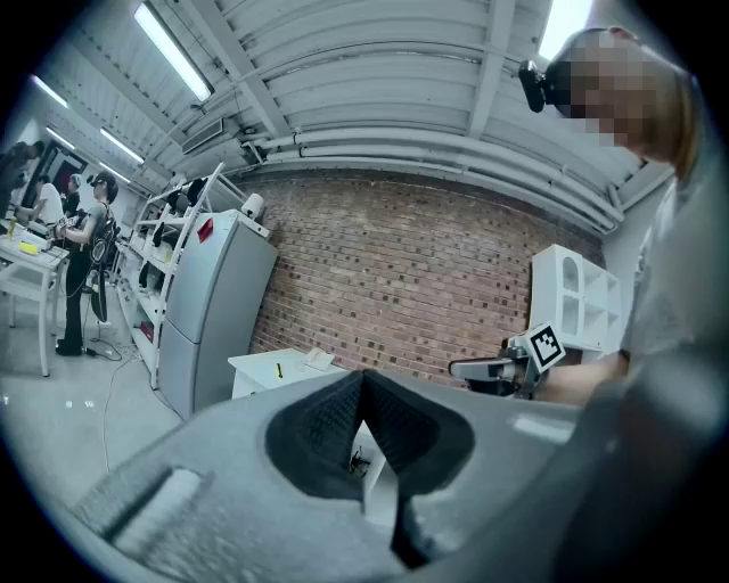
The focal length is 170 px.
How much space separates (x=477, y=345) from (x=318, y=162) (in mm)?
2380

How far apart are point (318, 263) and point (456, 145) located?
1499mm

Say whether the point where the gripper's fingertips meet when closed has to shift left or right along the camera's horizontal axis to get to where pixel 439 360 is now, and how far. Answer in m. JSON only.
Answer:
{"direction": "right", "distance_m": 0.521}

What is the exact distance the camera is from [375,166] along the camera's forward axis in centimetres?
152.3

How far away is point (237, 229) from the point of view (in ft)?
3.061

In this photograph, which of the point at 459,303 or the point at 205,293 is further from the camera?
the point at 459,303

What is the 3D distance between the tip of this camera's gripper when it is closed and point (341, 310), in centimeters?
120.1

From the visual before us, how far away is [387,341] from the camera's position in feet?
3.923

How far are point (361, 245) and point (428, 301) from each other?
0.685m

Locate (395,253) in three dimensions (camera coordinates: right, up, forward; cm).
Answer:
(24.3, 28.4, 131.4)

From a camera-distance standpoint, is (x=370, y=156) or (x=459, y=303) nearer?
(x=459, y=303)

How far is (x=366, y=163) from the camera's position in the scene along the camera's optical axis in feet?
4.986

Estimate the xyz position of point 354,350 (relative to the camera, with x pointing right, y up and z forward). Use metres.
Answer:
(-0.073, -0.445, 1.216)

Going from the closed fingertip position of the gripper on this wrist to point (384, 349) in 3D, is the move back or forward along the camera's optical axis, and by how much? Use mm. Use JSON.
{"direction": "forward", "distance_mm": 1078}

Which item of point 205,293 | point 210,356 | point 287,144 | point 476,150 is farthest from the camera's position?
point 287,144

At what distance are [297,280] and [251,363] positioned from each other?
2.578 ft

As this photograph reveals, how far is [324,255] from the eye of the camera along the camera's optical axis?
1.406 metres

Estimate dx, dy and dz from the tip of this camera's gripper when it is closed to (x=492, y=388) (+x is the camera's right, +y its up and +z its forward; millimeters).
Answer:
(223, -127, 133)

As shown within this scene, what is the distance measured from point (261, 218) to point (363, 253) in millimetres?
1251

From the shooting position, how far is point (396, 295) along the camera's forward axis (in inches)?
49.20

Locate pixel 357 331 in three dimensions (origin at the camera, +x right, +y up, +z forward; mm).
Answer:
(-57, -313, 1241)

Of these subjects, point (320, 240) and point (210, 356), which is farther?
point (320, 240)

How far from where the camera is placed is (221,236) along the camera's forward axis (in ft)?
2.866

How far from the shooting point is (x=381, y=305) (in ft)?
4.109

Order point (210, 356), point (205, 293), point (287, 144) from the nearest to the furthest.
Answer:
point (205, 293) → point (210, 356) → point (287, 144)

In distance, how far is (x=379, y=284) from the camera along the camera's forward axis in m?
1.286

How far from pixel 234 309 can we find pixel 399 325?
1209 millimetres
